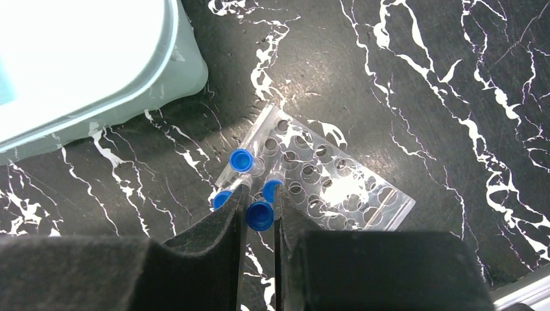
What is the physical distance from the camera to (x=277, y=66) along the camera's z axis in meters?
0.237

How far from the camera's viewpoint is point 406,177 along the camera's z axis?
0.791 feet

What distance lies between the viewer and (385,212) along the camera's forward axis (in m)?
0.243

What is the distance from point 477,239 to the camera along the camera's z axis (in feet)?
0.798

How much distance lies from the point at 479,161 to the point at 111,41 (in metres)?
0.273

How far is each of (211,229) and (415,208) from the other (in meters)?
0.212

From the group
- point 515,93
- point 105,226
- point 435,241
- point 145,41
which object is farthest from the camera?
point 105,226

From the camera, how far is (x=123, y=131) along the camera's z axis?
24.9 centimetres

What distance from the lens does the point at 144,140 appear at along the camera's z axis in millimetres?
249

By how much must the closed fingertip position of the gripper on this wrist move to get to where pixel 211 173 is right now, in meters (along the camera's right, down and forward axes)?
(-0.048, -0.004, 0.100)

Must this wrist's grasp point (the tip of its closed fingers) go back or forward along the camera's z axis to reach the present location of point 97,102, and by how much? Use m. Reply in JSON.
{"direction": "back", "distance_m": 0.049}

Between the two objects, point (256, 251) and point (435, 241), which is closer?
point (435, 241)

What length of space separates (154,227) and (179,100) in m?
0.117

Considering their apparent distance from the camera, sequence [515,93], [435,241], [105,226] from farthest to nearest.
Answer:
[105,226] > [515,93] > [435,241]

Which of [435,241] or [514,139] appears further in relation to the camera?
[514,139]

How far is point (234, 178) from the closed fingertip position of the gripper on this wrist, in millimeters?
101

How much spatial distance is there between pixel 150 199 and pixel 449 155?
0.871 feet

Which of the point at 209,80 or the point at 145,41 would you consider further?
the point at 209,80

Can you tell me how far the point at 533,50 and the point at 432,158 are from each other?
11.7 centimetres

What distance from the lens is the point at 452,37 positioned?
0.748 feet

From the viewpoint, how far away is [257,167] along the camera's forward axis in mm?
241

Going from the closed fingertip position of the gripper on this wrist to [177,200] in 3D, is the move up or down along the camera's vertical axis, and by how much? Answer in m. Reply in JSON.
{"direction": "down", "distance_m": 0.020}

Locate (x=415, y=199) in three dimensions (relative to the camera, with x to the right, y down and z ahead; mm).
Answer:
(121, 35, 242)

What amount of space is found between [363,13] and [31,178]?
330 millimetres

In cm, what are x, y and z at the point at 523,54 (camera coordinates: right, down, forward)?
(20.2, -8.5, 22.7)

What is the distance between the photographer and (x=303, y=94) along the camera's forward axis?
238 mm

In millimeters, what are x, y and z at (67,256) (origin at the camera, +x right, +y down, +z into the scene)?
(-24, 11, 32)
